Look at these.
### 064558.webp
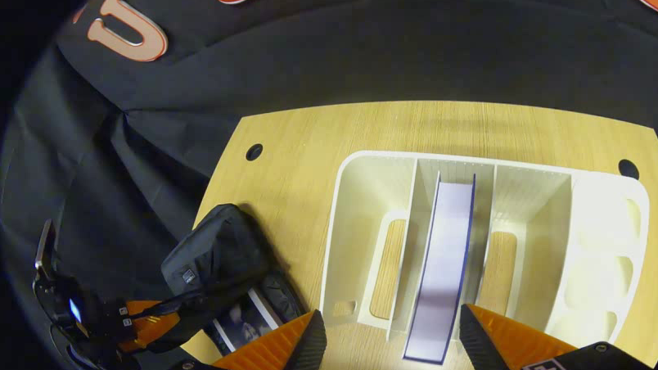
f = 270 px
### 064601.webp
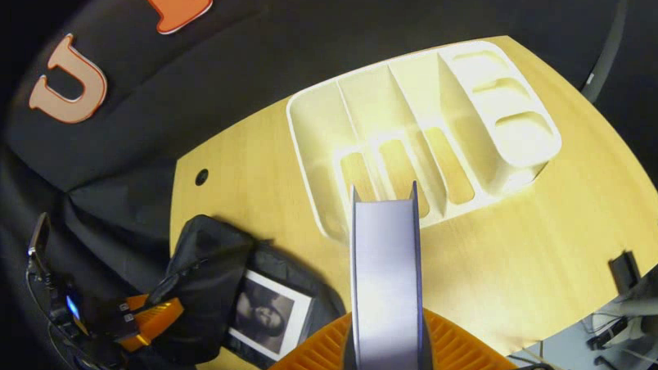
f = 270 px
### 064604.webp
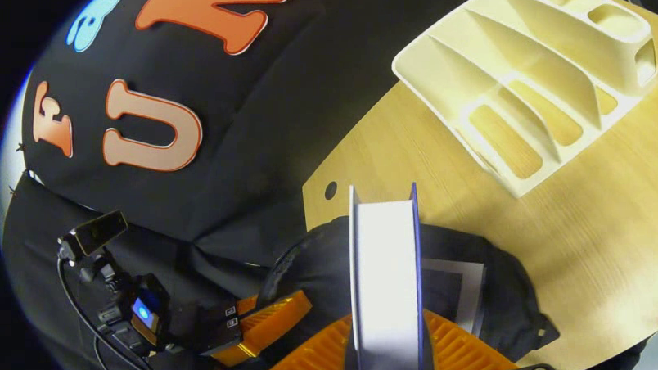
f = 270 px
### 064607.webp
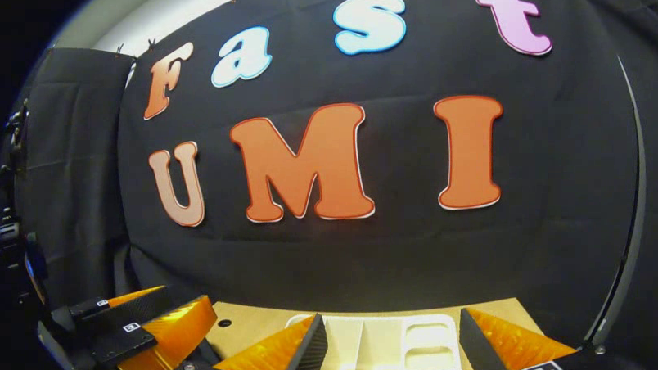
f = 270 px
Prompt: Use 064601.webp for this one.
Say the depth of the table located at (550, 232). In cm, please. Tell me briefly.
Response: About 30.4 cm.

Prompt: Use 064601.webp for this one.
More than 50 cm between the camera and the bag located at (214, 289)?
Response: no

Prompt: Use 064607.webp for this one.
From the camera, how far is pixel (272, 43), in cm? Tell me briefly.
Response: Estimated at 58.9 cm.

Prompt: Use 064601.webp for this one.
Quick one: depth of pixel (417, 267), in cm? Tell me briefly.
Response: Approximately 12.2 cm.

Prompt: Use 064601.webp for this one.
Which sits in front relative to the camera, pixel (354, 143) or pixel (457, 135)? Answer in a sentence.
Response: Pixel (457, 135) is nearer the lens.

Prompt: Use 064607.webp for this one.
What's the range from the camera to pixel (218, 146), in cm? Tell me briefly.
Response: About 68.8 cm from the camera.

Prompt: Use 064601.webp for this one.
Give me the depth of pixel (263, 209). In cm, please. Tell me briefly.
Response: Roughly 54.3 cm from the viewpoint.

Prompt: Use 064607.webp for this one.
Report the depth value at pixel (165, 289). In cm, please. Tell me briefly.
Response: Approximately 83.4 cm.

